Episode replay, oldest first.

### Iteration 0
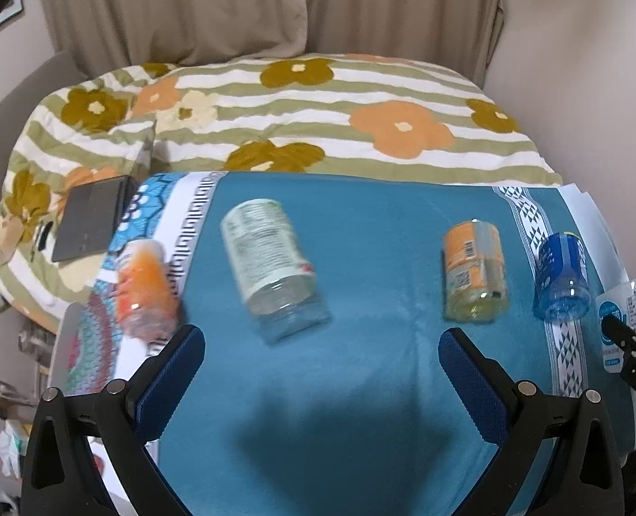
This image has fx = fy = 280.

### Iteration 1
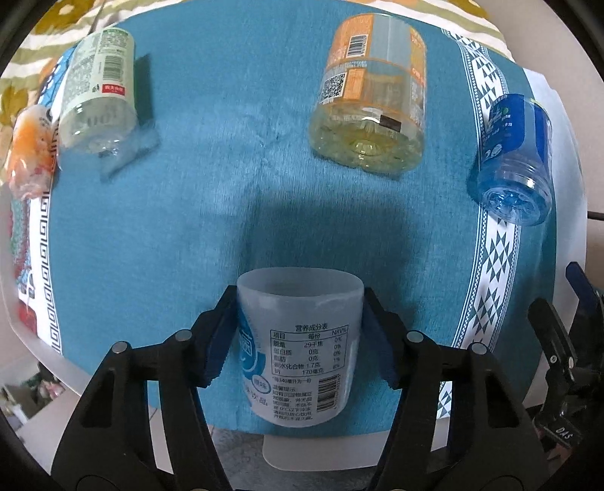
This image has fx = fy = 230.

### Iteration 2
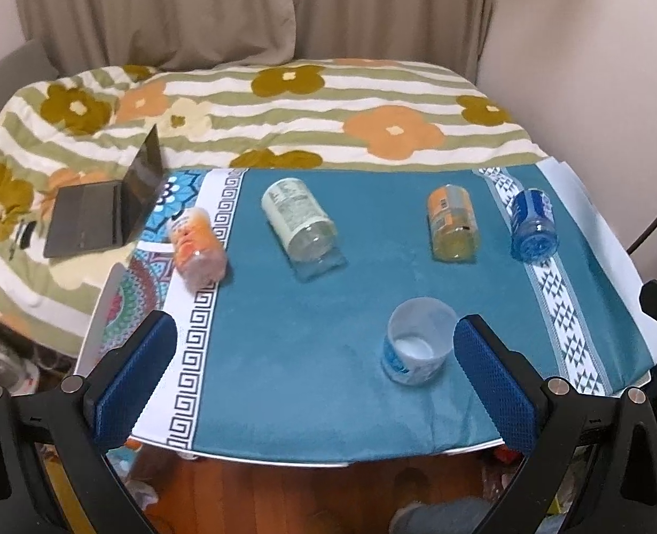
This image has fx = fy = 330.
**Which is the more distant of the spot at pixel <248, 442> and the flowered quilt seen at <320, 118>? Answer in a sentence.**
The flowered quilt seen at <320, 118> is farther.

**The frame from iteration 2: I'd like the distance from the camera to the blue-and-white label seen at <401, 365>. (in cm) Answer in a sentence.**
I'd estimate 28.1 cm.

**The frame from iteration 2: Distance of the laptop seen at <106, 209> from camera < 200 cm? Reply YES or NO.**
YES.

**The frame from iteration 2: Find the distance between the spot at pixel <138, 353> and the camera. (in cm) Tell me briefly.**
Roughly 8.3 cm from the viewpoint.

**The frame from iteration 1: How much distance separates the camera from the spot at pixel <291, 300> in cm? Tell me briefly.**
Looks like 8.2 cm.

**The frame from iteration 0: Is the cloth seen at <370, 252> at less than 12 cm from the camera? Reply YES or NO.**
NO.

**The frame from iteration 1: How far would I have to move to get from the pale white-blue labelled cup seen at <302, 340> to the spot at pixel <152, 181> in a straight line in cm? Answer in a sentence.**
I'd say 13.6 cm.

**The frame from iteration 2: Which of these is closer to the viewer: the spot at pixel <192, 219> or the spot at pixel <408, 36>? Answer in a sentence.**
The spot at pixel <192, 219> sits closer.

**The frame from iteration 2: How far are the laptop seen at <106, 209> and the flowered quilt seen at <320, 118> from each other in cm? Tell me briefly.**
Roughly 66.3 cm in a straight line.

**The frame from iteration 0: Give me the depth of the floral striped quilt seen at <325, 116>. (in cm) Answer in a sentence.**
The floral striped quilt seen at <325, 116> sits about 70.2 cm away.

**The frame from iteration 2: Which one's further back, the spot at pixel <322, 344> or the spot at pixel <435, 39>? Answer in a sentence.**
The spot at pixel <435, 39> is more distant.

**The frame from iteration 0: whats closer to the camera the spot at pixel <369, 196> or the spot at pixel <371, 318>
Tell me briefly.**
The spot at pixel <371, 318>.

